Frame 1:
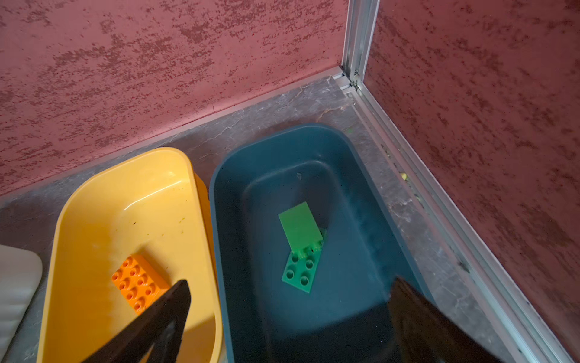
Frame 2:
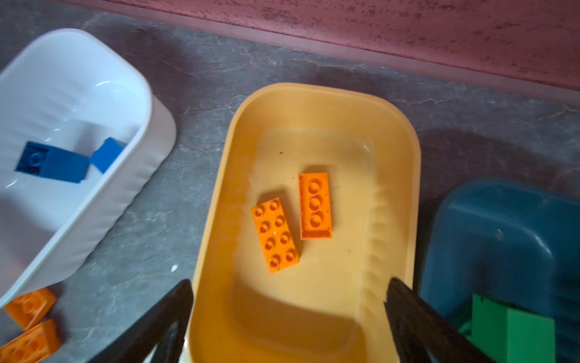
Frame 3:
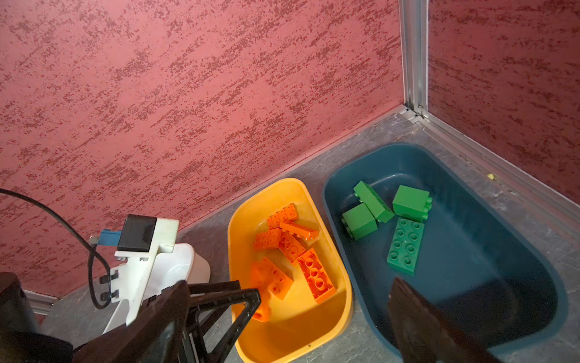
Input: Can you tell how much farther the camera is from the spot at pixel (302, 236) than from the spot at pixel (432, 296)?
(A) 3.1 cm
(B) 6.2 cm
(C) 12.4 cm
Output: C
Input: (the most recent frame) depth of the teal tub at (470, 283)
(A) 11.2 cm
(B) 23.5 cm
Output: B
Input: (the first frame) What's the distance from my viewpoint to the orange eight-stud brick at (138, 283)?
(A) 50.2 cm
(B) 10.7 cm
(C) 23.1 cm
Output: C
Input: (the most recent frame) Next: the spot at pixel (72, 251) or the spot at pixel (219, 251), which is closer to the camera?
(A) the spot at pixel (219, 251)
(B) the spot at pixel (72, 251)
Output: A
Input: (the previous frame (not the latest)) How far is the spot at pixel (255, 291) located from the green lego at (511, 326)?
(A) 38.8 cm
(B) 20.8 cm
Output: B
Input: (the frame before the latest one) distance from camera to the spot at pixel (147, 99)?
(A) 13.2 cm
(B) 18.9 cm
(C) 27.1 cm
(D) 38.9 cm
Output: B
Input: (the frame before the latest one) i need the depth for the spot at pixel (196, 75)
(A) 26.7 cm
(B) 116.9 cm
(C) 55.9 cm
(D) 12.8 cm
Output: A
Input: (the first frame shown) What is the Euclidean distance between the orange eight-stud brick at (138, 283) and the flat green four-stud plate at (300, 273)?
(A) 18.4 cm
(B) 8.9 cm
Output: A
